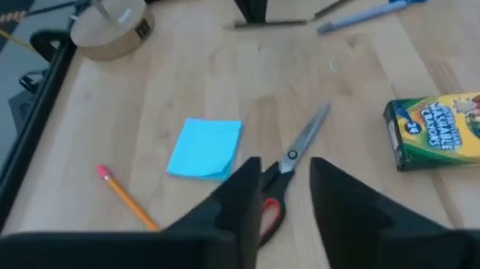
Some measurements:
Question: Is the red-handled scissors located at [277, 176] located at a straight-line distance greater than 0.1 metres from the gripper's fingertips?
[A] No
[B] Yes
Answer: B

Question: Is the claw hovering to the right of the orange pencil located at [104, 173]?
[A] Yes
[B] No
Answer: A

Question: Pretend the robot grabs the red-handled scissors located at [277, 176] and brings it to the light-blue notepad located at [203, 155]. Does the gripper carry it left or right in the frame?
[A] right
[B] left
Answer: B

